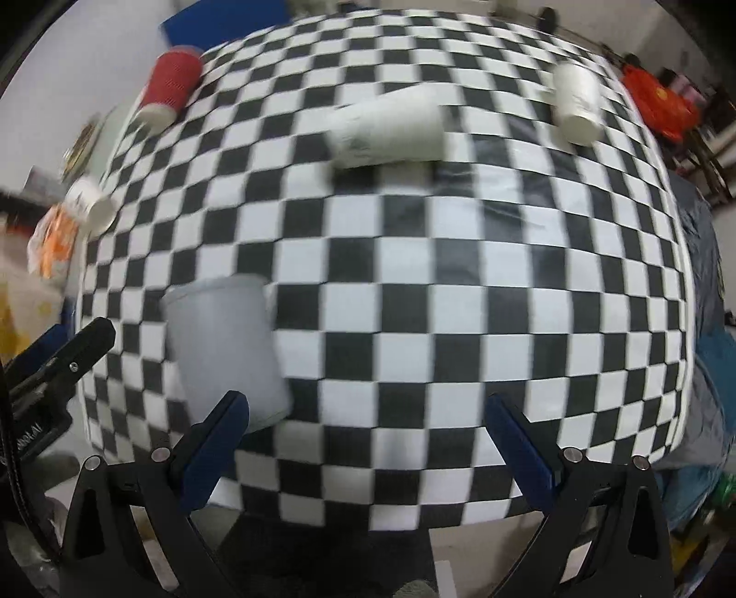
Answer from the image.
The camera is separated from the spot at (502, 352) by 21.6 centimetres.
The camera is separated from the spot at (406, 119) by 17.3 centimetres.
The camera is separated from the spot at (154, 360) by 24.5 centimetres.
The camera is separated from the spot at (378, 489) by 21.7 centimetres.
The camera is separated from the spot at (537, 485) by 6.4 centimetres.
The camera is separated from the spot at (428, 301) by 22.4 centimetres.
